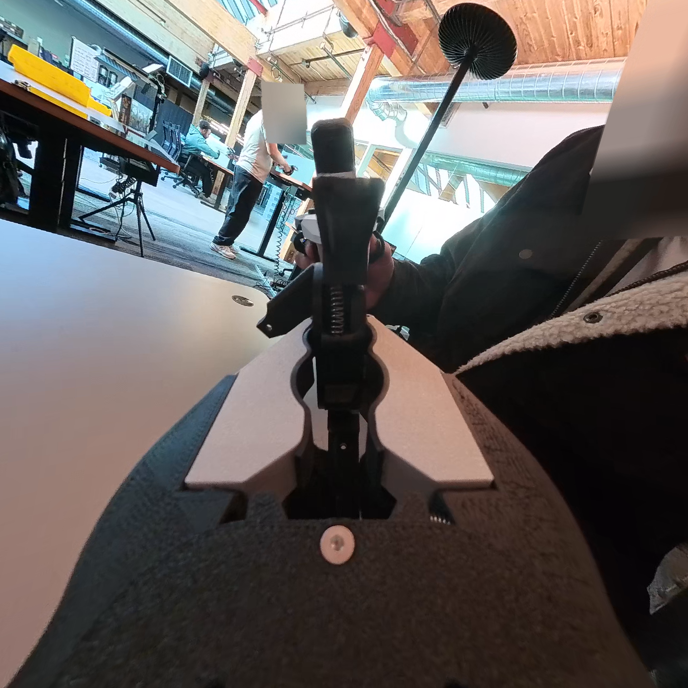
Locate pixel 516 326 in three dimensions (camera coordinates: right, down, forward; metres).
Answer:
(0.222, -0.022, 0.372)

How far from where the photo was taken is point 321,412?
0.305 meters

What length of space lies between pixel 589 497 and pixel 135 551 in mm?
406

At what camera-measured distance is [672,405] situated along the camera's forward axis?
23.5 cm

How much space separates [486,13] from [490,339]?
168.1 cm

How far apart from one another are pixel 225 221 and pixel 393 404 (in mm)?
3698

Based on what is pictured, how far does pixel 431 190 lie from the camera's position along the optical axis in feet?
14.693

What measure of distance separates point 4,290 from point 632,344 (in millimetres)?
535

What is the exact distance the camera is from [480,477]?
2.54 inches

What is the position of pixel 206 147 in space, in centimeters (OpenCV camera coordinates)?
(-232.6, -331.8, 487.2)

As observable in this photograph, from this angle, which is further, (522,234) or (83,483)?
(522,234)

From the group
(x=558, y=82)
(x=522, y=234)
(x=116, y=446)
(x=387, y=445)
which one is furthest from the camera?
(x=558, y=82)

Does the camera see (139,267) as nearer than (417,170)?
Yes

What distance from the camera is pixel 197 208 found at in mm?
4694

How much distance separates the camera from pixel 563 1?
240.1cm

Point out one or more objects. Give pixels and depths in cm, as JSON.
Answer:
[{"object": "black clamp", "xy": [342, 230], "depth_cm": 9.7}]

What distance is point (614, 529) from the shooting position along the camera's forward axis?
297 mm

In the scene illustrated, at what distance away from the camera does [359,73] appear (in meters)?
3.665
